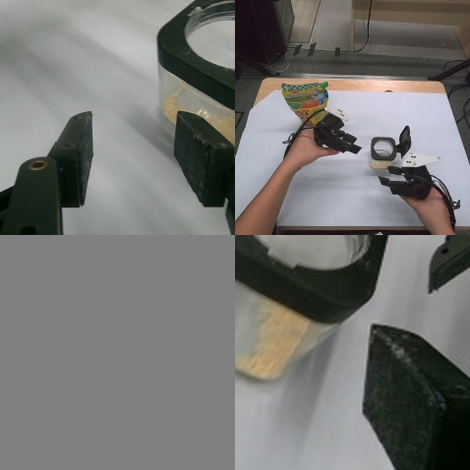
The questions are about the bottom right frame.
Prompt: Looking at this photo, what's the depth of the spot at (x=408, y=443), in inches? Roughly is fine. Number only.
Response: 4

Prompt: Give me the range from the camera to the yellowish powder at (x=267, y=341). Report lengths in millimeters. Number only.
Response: 184

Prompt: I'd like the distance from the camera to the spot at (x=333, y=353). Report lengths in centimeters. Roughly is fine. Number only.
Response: 25

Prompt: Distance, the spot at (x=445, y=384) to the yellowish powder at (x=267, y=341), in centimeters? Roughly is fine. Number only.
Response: 12

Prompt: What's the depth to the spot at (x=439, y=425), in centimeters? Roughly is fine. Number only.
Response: 8

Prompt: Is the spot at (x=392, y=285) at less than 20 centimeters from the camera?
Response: No

